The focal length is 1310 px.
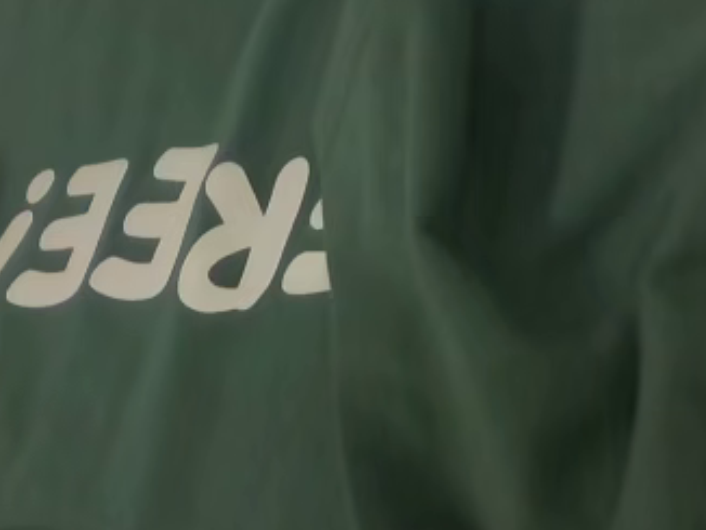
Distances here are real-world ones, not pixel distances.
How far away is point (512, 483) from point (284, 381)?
7.6 centimetres

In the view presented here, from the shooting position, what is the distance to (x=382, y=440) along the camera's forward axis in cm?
28.7

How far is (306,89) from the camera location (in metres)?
0.383

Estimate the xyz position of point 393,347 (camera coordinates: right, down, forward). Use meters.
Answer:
(0.009, 0.019, 0.301)

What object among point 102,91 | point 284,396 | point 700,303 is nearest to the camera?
point 700,303

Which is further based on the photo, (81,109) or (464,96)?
(81,109)

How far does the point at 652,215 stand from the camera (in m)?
0.285

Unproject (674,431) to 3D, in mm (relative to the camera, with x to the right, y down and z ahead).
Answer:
(61, 32, 257)

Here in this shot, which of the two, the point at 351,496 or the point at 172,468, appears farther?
the point at 172,468

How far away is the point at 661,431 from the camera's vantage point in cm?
25.8

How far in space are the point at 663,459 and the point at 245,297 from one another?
0.131m

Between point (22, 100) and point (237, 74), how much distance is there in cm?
11.3

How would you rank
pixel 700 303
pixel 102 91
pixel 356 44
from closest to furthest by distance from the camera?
pixel 700 303
pixel 356 44
pixel 102 91

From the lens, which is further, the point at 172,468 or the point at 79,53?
the point at 79,53

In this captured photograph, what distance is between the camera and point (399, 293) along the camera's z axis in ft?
1.019

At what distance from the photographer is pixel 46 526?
1.136 feet

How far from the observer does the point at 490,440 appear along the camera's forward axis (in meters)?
0.272

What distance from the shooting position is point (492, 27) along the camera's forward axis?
1.134 feet

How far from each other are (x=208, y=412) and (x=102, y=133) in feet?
0.464

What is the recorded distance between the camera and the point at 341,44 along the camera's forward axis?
1.255 feet

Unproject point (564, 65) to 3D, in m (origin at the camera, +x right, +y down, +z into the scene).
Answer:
(0.050, -0.048, 0.323)

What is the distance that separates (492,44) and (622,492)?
132mm

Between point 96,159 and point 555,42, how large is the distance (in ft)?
0.556
